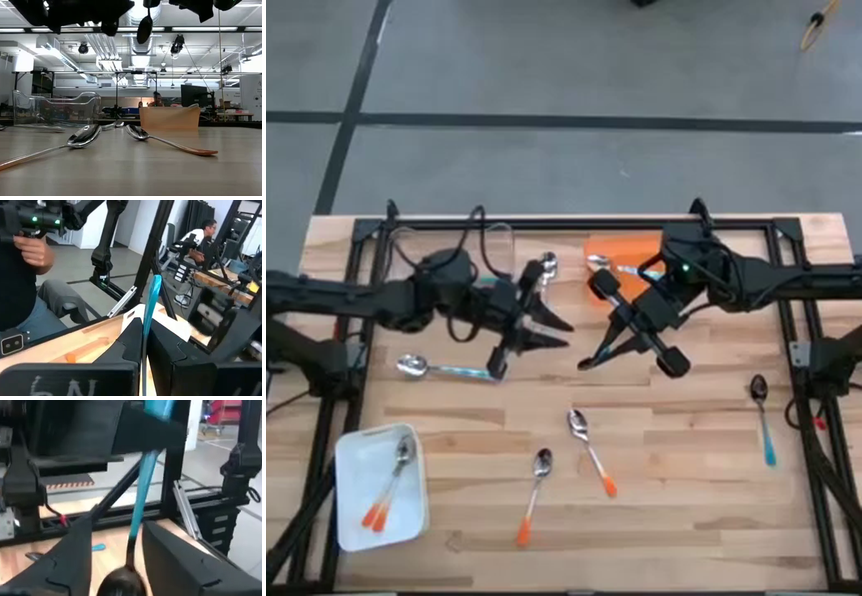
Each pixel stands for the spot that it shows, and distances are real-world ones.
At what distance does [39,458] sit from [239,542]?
231.2 cm

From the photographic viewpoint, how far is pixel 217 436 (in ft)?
16.166

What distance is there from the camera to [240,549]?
2.144 m

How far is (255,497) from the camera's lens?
0.845m

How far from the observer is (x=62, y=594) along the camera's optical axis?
49 millimetres

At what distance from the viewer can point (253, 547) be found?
2.183 metres

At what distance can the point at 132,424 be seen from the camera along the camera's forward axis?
136mm

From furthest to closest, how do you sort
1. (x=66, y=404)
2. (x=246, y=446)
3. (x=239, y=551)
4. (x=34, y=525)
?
(x=239, y=551) → (x=246, y=446) → (x=34, y=525) → (x=66, y=404)

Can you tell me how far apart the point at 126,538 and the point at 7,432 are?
50.0 cm

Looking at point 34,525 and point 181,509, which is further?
point 181,509

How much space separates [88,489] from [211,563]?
2699 millimetres

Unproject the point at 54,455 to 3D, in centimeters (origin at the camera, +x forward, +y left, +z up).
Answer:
(14.0, 4.3, 2.3)

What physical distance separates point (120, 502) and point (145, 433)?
0.631m

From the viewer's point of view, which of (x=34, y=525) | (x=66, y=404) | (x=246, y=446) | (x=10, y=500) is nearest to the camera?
(x=66, y=404)

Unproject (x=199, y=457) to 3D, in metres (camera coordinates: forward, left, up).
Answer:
(3.904, -0.954, 0.591)

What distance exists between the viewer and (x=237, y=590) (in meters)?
0.055

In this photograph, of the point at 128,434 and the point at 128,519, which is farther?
the point at 128,519

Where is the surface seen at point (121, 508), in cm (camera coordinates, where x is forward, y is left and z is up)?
(71.3, 2.9, -2.7)

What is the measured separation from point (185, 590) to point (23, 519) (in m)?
0.542

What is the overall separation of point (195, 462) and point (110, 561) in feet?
10.782

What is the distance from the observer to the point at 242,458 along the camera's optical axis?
75.0cm

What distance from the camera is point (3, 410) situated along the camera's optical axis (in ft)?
0.411

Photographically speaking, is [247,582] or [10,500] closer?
[247,582]
